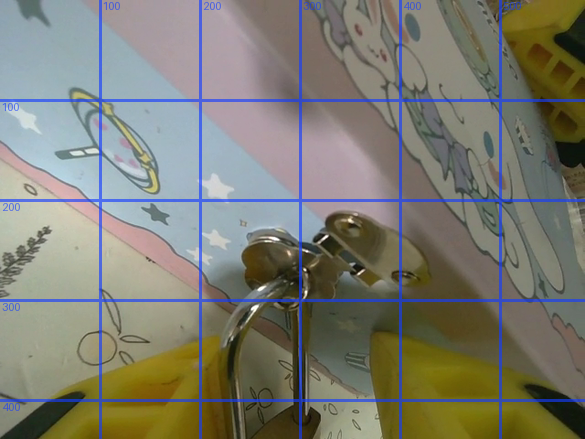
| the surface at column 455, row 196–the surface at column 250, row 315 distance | 5.0 centimetres |
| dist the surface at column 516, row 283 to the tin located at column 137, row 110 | 8.5 centimetres |
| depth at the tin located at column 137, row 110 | 5.9 centimetres |
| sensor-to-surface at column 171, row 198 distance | 7.5 centimetres |
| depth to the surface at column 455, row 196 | 6.8 centimetres |
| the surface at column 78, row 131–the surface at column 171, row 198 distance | 2.1 centimetres |
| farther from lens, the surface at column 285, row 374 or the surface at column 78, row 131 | the surface at column 285, row 374 |
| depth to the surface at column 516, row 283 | 7.9 centimetres |
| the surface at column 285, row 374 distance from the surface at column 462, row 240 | 7.8 centimetres |
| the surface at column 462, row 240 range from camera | 6.6 centimetres |
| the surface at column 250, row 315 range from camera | 8.0 centimetres |
